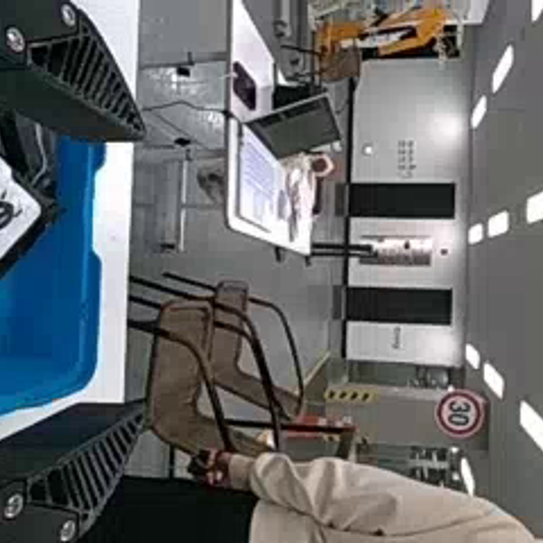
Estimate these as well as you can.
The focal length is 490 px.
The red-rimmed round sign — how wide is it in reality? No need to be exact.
46 centimeters.
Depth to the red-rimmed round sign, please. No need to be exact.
479 centimeters.
